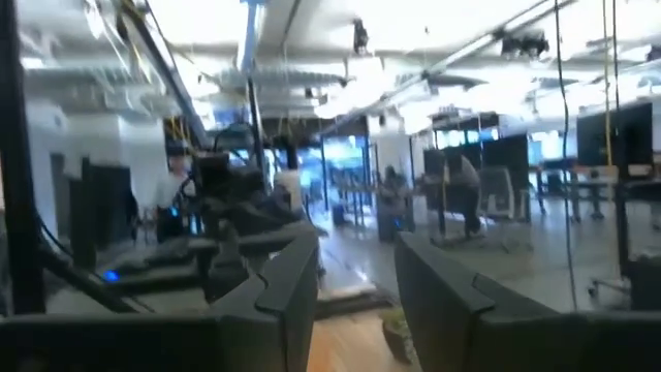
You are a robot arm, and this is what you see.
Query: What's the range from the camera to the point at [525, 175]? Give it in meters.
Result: 3.653 meters.
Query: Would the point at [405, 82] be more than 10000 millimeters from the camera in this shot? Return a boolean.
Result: False
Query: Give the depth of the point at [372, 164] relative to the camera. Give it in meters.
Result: 4.960 meters.
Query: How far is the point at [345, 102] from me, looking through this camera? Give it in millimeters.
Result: 4954 millimeters.
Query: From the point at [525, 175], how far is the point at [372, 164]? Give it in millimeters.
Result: 2006 millimeters.
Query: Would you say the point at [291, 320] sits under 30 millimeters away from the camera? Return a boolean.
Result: False
